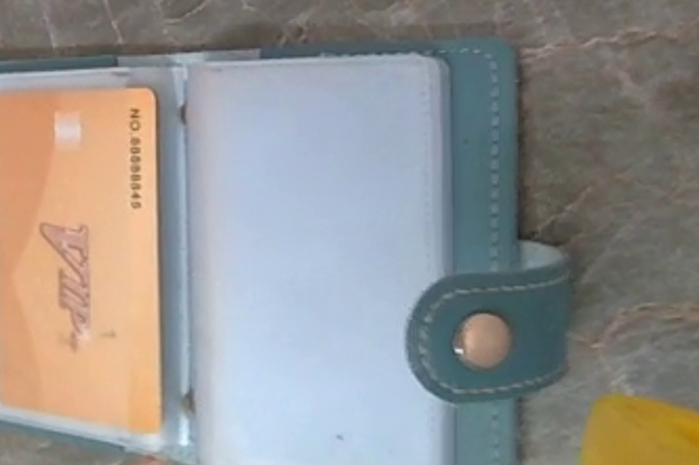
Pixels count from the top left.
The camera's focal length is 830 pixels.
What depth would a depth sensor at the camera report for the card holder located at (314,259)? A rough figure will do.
18 centimeters.

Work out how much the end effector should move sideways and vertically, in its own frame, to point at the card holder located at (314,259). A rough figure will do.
Go 1 centimeter right and 3 centimeters down.

